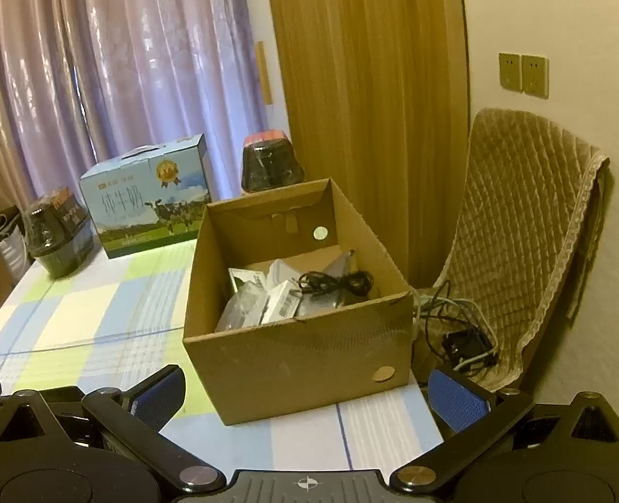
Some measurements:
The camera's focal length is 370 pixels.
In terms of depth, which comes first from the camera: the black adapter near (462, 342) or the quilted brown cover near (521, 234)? The quilted brown cover.
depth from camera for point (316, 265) 62.5 centimetres.
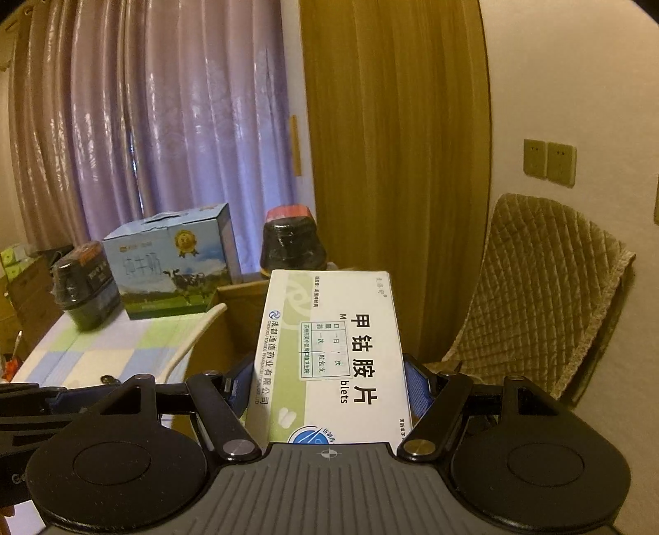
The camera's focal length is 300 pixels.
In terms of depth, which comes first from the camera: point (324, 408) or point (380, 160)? Point (324, 408).
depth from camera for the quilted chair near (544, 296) 54.1 centimetres.
